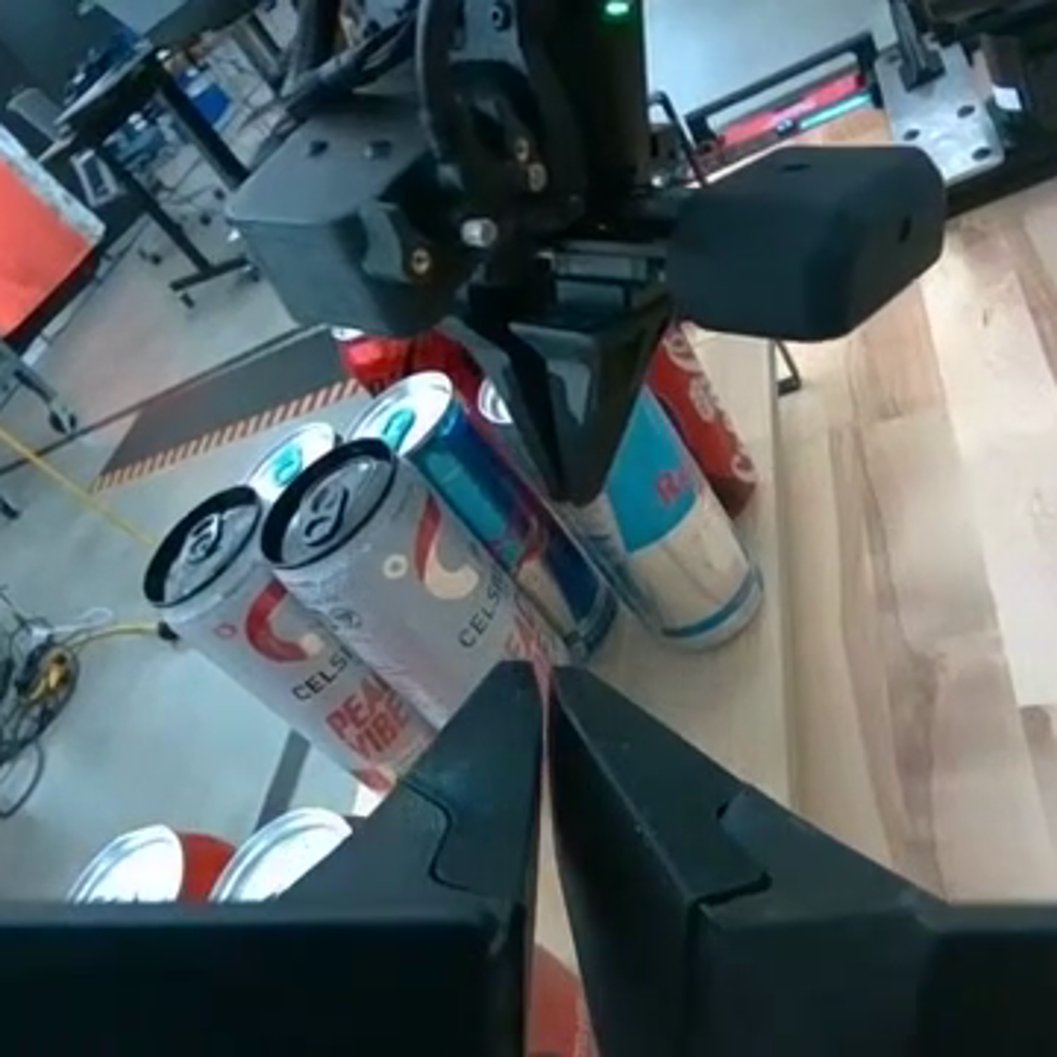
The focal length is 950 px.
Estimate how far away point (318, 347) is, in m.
3.273
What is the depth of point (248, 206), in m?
0.202
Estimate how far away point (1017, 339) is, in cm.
45.3
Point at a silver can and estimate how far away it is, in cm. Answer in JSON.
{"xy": [377, 556], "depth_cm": 28.8}
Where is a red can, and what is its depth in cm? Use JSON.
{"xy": [676, 380], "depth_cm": 36.7}
